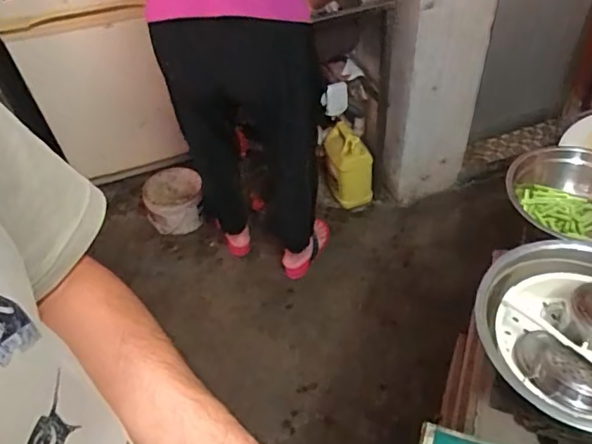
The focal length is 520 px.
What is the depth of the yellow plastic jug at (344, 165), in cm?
187.9
